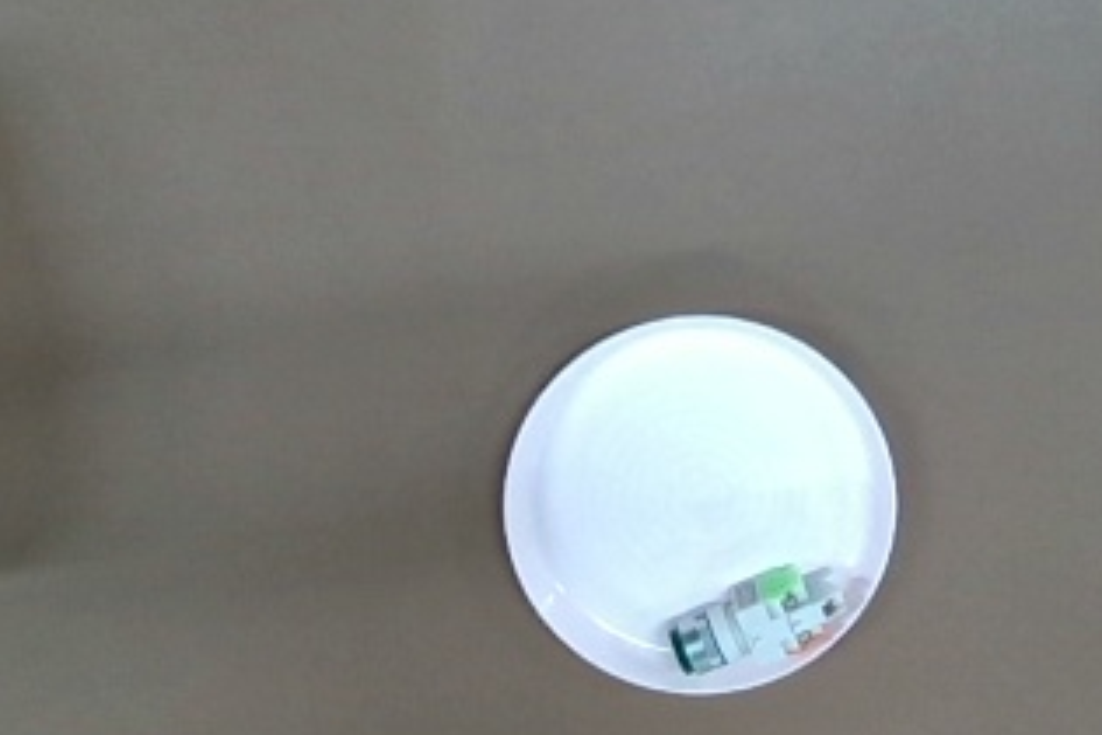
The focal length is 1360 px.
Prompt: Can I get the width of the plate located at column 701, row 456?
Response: 18.4 cm

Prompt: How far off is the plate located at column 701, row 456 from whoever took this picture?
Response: 64.3 cm

